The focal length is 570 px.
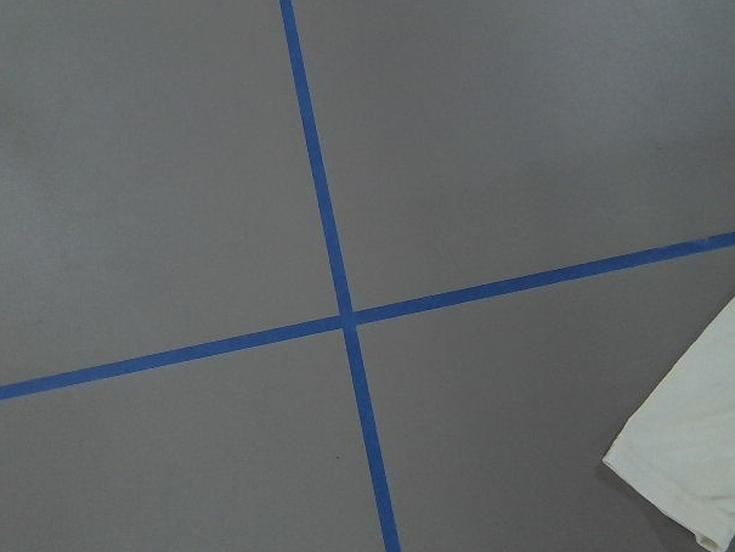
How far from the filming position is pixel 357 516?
38.2cm

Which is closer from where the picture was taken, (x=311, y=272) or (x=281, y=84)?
(x=311, y=272)

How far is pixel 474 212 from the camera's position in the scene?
0.427 metres

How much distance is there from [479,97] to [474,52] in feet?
0.132

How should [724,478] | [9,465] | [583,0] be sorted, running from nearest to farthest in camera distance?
1. [724,478]
2. [9,465]
3. [583,0]

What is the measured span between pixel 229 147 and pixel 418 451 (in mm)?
272

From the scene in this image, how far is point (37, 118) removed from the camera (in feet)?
1.518

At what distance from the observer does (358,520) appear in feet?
1.249

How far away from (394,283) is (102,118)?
0.274m

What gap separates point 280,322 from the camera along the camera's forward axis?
1.360 ft

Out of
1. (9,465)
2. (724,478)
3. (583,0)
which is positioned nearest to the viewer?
(724,478)

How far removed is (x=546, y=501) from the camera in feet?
1.240

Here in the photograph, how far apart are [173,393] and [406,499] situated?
18.1cm

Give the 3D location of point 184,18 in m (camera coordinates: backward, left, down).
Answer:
(-0.477, 0.155, -0.217)

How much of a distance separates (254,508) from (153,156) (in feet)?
0.913

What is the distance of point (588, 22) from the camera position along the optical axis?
0.458 metres

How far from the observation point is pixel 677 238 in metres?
0.414

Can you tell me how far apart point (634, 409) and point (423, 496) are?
15.8 cm

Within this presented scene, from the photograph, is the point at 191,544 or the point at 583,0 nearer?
the point at 191,544

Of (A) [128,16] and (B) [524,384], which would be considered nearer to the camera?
(B) [524,384]

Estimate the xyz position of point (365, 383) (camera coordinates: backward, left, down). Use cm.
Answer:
(-40.2, 0.2, 7.6)

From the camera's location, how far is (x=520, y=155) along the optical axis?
43.5cm

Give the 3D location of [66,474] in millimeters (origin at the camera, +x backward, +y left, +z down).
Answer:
(-397, 213, 140)
